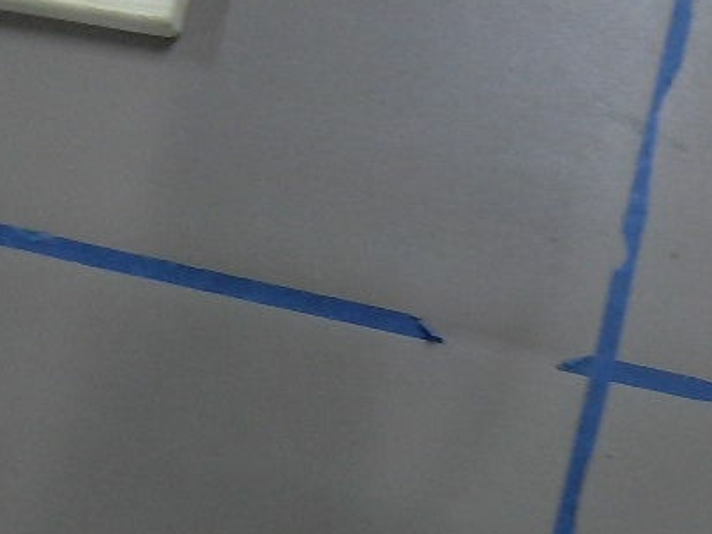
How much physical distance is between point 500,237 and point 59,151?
0.21 metres

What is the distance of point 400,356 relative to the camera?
1.201ft

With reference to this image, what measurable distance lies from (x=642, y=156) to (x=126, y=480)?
0.28m

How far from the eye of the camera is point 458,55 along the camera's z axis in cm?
38.2

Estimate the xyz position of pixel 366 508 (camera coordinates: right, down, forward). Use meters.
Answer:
(0.005, 0.107, 0.359)

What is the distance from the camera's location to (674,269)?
0.36 meters

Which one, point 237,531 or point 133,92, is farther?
point 133,92

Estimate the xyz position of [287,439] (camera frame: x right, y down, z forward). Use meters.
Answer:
(-0.031, 0.077, 0.365)

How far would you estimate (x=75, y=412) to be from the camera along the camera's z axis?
1.231 feet

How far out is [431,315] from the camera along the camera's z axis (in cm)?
36.7

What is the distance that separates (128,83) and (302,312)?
134mm

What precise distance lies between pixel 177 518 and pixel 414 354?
0.421ft

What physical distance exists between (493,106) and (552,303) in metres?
0.09

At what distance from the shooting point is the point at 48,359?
379 mm

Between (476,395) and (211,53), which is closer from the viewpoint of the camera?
(476,395)

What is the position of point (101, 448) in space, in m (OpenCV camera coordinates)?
(-0.114, 0.082, 0.372)

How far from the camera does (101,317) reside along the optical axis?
14.94 inches

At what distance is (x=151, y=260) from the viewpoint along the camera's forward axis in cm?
38.1

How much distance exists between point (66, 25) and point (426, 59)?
168 millimetres

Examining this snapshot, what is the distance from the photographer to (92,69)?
39.4cm
